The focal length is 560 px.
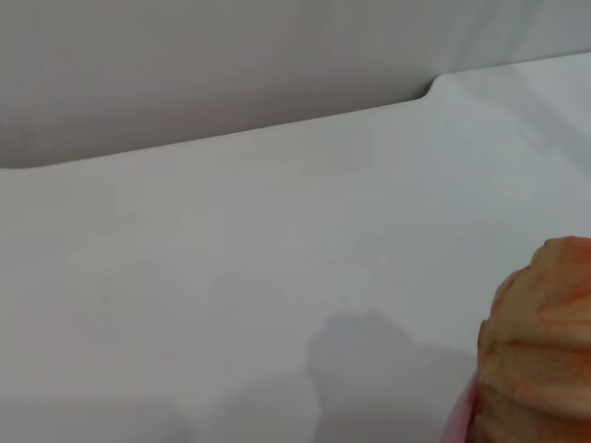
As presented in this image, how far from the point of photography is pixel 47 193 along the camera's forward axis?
11.19 inches

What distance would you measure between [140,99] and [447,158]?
8.54 inches

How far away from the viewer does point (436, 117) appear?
0.444 metres

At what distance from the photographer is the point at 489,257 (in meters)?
0.346

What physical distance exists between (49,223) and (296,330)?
129mm

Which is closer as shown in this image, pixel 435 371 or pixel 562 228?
pixel 435 371

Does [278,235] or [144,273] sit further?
[278,235]

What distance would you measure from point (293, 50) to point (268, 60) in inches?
0.76

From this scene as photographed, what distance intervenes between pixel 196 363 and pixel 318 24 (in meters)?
0.234

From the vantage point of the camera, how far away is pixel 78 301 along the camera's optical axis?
0.812ft

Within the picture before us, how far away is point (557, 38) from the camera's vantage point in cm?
57.1

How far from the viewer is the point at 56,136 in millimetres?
318

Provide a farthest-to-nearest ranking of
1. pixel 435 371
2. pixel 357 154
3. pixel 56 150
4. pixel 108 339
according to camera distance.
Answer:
pixel 357 154 > pixel 56 150 > pixel 435 371 > pixel 108 339

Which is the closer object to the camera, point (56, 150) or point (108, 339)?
point (108, 339)

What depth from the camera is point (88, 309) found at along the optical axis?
0.246 meters

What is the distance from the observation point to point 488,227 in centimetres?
36.6

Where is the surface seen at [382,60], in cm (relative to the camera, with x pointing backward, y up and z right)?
(-43.4, 12.6, 7.2)

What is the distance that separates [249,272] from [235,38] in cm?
14.6

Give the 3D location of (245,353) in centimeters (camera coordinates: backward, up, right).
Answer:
(-25.3, -5.8, -2.0)

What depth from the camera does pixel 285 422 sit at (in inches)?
9.30

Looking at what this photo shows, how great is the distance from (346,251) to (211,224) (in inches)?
3.03

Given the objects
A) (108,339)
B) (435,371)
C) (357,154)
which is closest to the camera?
(108,339)

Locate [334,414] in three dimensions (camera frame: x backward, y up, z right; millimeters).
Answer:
(-245, -83, 20)
